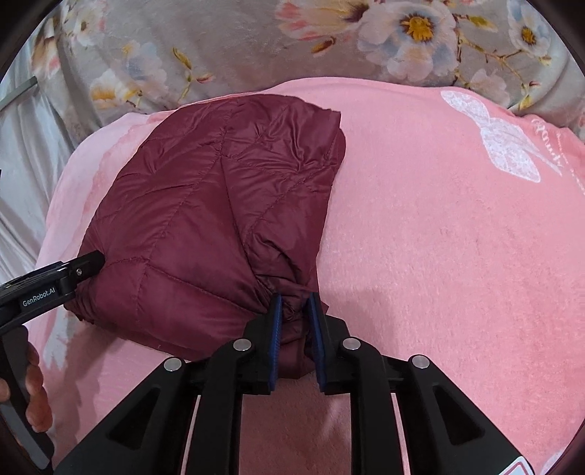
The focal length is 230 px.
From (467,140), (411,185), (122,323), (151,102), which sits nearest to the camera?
(122,323)

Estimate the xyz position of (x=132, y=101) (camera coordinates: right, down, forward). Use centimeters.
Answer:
(-42.3, -37.8, 38.6)

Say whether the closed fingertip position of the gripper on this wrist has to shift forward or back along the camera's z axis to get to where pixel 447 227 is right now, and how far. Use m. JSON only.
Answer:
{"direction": "forward", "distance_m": 0.025}

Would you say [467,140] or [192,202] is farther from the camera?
[467,140]

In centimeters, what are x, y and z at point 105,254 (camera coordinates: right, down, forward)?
(-15.3, 0.7, 13.6)

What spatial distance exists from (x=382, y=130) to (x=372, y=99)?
0.321 ft

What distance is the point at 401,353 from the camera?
0.358 feet

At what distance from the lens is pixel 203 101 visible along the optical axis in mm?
417

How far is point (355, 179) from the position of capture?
0.21 m

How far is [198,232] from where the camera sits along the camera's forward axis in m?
0.11

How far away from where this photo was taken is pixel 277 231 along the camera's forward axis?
121mm

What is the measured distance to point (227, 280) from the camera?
0.11 metres

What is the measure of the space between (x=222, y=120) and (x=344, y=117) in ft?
0.58

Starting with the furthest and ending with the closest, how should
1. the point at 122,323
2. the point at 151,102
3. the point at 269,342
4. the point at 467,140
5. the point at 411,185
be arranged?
the point at 151,102, the point at 467,140, the point at 411,185, the point at 122,323, the point at 269,342

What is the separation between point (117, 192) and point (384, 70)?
49.4 cm

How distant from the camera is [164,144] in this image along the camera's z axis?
0.20m

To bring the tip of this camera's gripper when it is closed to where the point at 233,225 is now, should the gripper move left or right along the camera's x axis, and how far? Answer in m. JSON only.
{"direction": "left", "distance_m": 0.035}

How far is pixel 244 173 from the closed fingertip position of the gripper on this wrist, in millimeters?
92

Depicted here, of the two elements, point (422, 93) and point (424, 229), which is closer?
point (424, 229)

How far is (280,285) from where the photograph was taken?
0.11 meters

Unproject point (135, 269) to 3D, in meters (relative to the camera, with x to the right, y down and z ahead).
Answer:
(-0.087, 0.013, 0.102)

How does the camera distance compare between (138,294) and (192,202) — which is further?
(192,202)

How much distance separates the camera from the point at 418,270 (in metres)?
0.14

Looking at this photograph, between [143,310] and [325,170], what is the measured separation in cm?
14.7

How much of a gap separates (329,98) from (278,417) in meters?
0.40

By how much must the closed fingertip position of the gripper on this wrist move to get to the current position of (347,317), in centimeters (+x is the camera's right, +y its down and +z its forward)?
(3.1, 0.7, 0.2)

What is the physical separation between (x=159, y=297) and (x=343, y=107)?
0.33 metres
